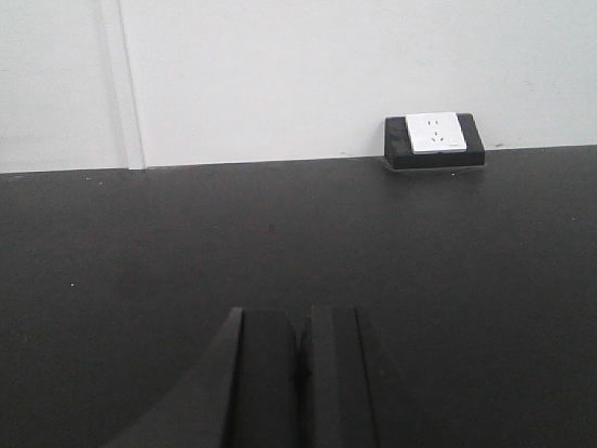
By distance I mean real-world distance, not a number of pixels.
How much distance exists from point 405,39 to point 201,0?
320 mm

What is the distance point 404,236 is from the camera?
0.598 metres

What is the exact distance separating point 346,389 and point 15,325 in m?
0.447

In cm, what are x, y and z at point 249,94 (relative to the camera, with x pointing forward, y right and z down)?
(86.4, -7.9, -21.1)

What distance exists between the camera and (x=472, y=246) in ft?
1.869

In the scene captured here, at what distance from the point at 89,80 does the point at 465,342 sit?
0.704 metres

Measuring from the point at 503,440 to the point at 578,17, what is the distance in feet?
2.466

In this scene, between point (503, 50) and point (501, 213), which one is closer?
point (501, 213)

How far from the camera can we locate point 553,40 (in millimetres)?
847

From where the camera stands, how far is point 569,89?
880 mm

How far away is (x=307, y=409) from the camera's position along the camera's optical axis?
0.086 metres

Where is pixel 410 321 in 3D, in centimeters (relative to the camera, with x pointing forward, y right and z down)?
(44.3, 9.2, 8.0)

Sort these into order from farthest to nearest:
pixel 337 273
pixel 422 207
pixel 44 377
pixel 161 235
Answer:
1. pixel 422 207
2. pixel 161 235
3. pixel 337 273
4. pixel 44 377

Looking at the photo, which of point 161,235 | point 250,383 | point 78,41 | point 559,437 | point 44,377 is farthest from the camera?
point 78,41

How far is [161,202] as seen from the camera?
2.400ft

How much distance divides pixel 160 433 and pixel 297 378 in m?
0.026

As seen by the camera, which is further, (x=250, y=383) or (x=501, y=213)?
(x=501, y=213)

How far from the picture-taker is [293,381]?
94 millimetres

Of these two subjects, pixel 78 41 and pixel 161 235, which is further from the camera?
pixel 78 41

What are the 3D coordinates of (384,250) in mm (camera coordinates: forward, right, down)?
(567, 91, 29)

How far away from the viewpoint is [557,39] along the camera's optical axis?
0.847 metres

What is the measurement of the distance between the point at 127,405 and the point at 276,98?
0.606m

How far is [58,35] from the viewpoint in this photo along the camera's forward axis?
0.816 m
